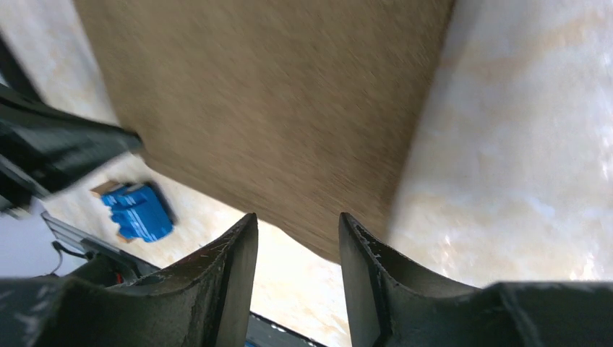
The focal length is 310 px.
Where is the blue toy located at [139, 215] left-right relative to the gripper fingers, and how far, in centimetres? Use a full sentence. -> Taken left-right from the claw, the blue toy located at [139, 215] is located 15.8cm to the left.
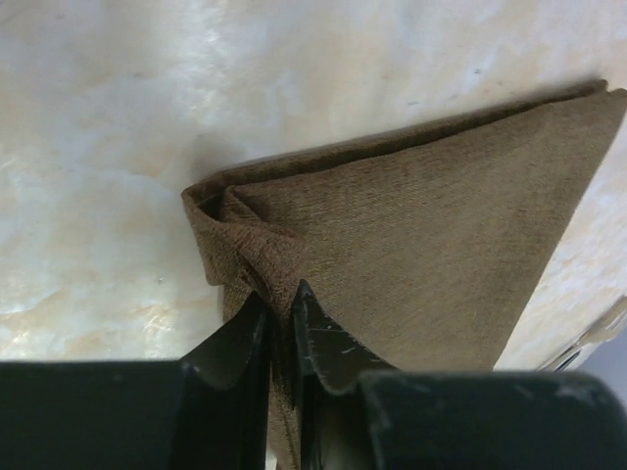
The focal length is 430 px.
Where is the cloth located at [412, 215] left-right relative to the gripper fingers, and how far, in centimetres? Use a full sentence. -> Taken left-right from the claw, the cloth located at [412, 215] is located 5.5cm to the right.
